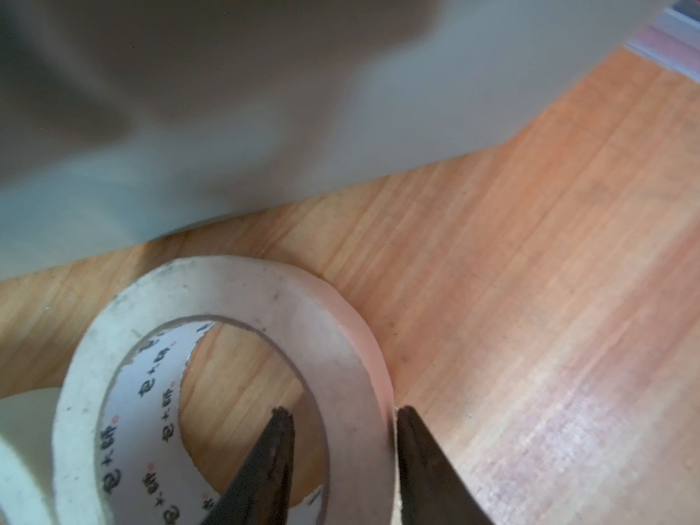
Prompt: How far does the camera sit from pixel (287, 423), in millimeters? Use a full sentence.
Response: The estimated depth of pixel (287, 423) from the camera is 89 millimetres.

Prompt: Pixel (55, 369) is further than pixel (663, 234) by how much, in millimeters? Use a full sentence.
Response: Depth-wise, pixel (55, 369) exceeds pixel (663, 234) by 38 millimetres.

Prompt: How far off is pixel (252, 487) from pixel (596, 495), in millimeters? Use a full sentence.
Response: The Euclidean distance from pixel (596, 495) to pixel (252, 487) measures 120 millimetres.

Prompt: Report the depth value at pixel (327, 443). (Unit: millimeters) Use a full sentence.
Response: The estimated depth of pixel (327, 443) from the camera is 83 millimetres.

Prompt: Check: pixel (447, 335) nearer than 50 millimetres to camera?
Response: No

